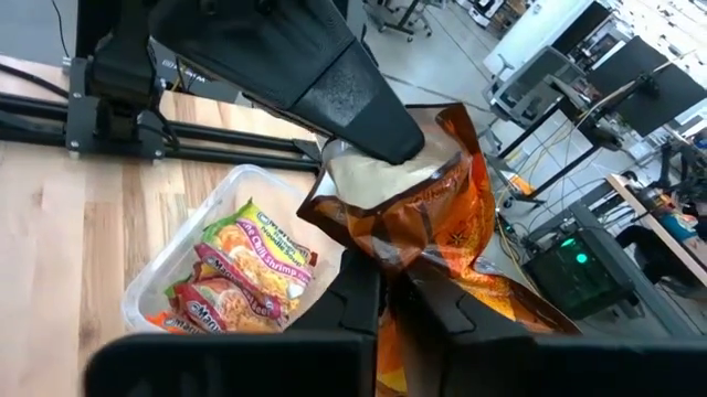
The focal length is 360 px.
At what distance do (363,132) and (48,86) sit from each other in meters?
0.689

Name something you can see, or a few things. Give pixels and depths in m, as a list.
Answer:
- snack bag [425,238]: 0.097 m

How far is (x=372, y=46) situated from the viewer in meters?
4.123

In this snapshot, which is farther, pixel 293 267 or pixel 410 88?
pixel 410 88

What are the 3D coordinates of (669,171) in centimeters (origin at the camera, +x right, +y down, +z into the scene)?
(270.0, -25.7, 304.2)

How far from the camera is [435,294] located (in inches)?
2.85

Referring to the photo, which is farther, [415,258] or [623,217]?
[623,217]

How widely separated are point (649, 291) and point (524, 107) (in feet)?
6.462

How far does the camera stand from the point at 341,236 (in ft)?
0.331

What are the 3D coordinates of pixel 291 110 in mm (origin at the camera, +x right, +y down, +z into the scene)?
(-19, -27, 106)

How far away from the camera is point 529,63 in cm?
330.2

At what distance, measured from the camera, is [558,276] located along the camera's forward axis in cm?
290.4

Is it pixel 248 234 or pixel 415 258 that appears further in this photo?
pixel 248 234

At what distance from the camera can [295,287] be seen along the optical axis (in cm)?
42.9

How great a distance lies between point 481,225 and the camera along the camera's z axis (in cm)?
10.3

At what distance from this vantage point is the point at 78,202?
0.486m

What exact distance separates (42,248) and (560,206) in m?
4.117

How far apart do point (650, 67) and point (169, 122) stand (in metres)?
3.366
